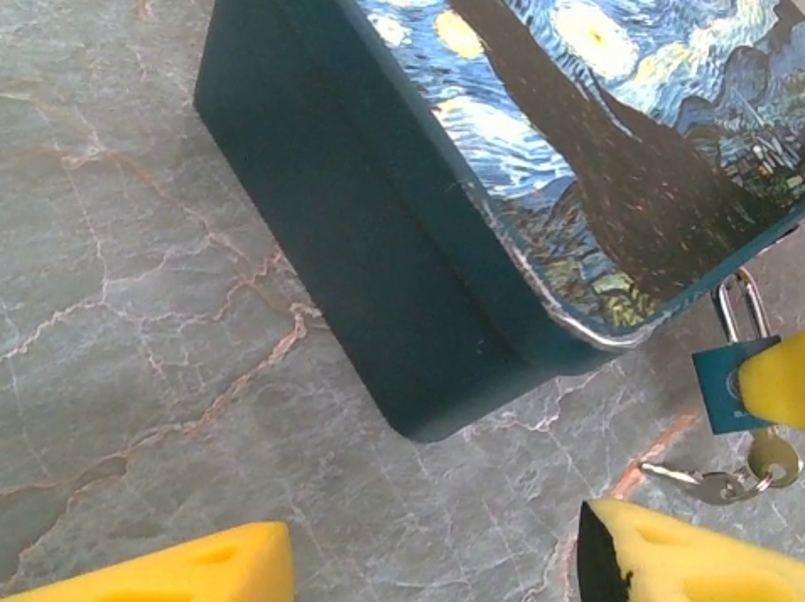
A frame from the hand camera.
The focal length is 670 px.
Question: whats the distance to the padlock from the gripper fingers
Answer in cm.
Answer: Looks like 12.9 cm.

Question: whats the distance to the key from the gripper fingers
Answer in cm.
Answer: Looks like 15.1 cm.

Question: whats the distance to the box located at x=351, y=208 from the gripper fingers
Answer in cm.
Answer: Looks like 7.7 cm.

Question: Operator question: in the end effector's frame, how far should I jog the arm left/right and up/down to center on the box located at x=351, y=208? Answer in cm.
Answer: Shift 1.8 cm left and 2.5 cm up.

